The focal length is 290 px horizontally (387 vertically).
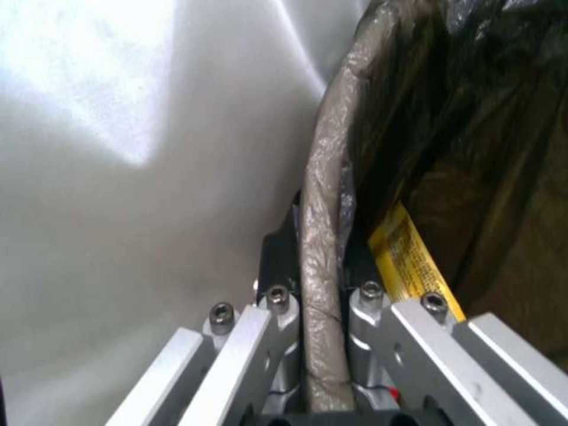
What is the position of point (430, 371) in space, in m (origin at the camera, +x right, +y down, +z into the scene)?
(0.036, 0.028, 0.068)

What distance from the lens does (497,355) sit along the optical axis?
0.071 meters

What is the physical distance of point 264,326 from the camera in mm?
83

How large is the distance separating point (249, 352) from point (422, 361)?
44 mm

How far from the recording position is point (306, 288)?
0.320 feet

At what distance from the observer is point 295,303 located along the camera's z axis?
0.097 meters

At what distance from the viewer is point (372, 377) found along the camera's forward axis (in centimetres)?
9.5

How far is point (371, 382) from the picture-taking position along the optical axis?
0.313 feet

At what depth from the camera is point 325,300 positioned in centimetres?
9.6

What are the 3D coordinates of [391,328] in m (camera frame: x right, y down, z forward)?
(0.032, 0.025, 0.082)

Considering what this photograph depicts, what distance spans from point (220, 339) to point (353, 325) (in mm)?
43

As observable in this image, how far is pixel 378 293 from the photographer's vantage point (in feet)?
0.313

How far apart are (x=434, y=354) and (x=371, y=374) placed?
3.2cm

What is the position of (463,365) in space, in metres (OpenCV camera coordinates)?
(0.043, 0.026, 0.065)

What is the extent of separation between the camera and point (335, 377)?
0.089m
